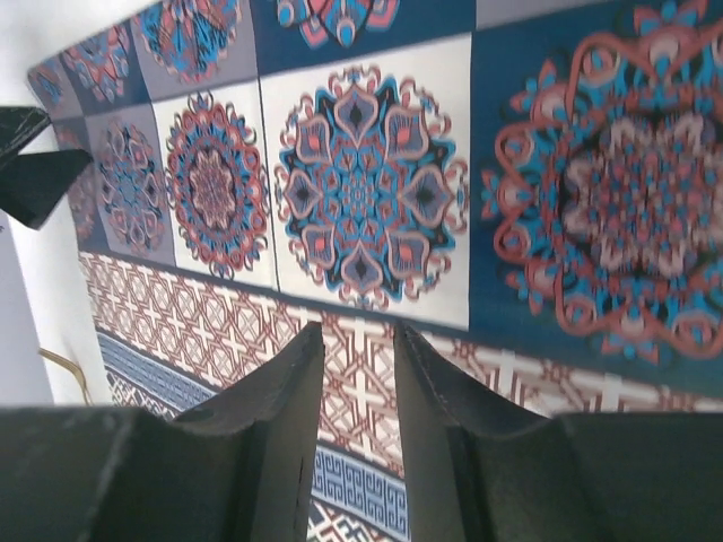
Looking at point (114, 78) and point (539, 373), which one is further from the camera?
point (114, 78)

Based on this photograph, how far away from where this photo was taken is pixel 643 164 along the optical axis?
0.134m

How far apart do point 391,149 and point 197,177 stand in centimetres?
14.5

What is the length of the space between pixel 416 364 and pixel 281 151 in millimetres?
156

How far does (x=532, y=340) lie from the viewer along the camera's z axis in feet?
0.551

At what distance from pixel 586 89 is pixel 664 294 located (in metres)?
0.069

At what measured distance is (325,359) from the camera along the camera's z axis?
9.43 inches

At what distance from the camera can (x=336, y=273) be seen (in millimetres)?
221

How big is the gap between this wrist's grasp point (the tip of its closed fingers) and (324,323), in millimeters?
87

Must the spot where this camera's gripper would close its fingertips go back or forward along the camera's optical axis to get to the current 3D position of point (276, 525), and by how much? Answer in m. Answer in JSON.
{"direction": "back", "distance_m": 0.076}

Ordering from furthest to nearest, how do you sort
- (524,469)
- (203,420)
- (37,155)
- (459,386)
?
(37,155), (459,386), (203,420), (524,469)

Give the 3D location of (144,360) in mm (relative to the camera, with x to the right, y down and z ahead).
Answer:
(-194, 74, 389)

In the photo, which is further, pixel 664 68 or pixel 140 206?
pixel 140 206

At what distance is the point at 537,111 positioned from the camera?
148mm

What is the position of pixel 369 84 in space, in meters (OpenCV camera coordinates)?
(0.003, -0.081, 0.184)

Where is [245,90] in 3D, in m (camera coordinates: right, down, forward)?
(-0.061, -0.097, 0.229)

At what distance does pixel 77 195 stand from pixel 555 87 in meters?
0.403

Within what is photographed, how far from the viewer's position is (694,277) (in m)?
0.133

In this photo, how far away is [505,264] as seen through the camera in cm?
16.7

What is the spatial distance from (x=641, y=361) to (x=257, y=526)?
138mm

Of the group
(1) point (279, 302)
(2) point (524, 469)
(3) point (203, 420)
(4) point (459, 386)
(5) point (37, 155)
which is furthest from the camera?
(5) point (37, 155)

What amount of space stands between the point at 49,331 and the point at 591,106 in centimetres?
63.0

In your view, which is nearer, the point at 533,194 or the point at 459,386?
the point at 459,386

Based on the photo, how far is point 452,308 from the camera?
0.611 feet

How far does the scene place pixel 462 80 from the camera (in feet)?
0.528

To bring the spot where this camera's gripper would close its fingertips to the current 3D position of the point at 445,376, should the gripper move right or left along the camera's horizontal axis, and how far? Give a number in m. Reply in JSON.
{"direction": "right", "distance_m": 0.019}

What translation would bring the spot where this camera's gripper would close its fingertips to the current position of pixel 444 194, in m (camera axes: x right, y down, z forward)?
(0.034, -0.050, 0.027)
